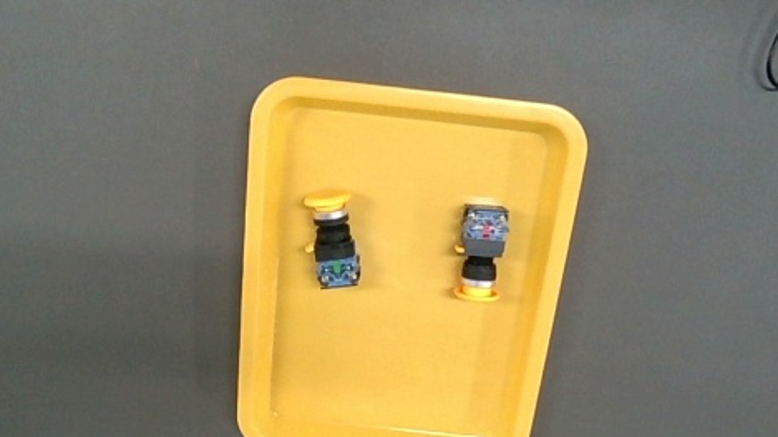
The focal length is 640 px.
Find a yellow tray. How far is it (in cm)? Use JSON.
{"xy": [385, 371], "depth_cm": 59.3}
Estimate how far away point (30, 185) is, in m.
0.559
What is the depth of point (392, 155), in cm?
53.3
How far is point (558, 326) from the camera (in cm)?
57.3
